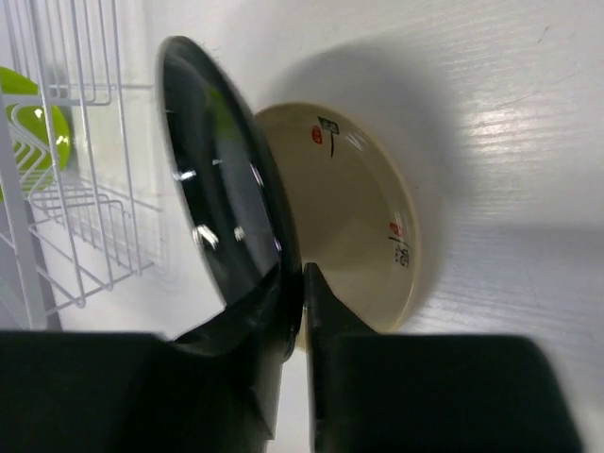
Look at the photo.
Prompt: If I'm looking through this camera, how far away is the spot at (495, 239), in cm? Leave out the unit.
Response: 16.2

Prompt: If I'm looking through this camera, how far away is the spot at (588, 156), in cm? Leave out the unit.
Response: 13.5

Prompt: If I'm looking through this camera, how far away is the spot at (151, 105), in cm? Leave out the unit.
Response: 32.0

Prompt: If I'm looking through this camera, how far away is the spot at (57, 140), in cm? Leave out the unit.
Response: 43.3

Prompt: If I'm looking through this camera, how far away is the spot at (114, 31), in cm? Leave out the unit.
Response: 33.2

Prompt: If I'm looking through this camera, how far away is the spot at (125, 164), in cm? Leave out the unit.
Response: 37.6

